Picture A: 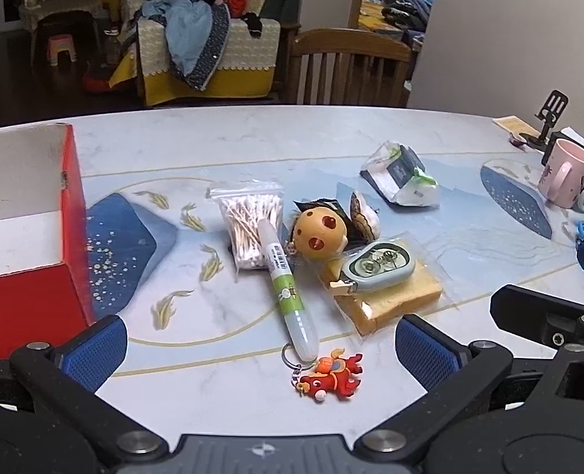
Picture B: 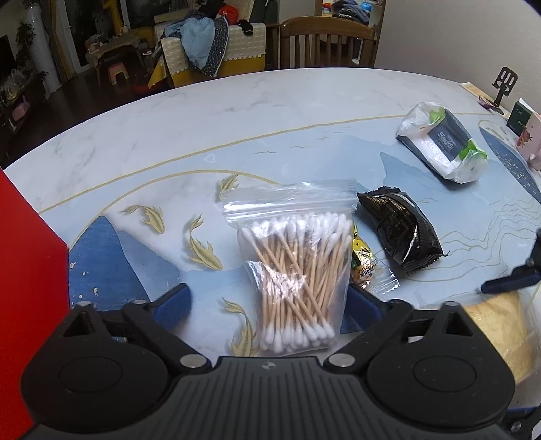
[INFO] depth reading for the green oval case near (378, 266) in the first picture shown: 38.4 centimetres
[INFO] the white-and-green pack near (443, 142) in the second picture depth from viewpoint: 22.3 centimetres
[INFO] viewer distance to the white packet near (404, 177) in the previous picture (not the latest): 53.4 centimetres
